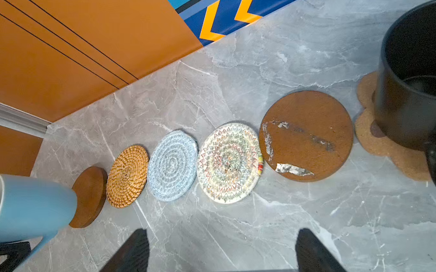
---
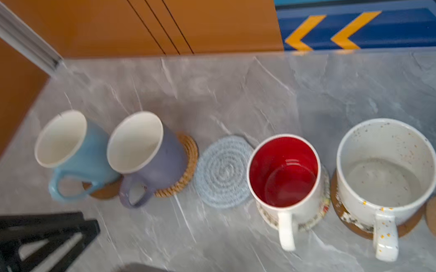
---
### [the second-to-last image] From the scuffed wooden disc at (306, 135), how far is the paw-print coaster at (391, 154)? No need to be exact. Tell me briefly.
That's roughly 8 cm.

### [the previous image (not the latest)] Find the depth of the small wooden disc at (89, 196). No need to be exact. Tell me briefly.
44 cm.

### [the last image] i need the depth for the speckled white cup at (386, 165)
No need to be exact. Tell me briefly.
Roughly 33 cm.

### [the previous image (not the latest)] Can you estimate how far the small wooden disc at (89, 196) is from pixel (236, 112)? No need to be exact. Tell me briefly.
~33 cm

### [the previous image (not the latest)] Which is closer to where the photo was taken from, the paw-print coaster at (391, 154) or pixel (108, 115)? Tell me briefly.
Pretty sure it's the paw-print coaster at (391, 154).

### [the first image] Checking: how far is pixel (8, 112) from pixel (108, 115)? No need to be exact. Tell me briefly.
About 36 cm apart.

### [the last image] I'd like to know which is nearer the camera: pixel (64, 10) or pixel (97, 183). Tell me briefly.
That would be pixel (97, 183).

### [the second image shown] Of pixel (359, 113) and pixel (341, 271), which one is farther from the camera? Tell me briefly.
Looks like pixel (359, 113).

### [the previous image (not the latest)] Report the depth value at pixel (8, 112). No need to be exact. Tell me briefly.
About 64 cm from the camera.

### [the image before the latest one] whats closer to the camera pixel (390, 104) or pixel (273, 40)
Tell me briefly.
Pixel (390, 104) is closer to the camera.

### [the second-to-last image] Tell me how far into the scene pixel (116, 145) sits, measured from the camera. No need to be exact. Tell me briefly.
Around 47 cm.

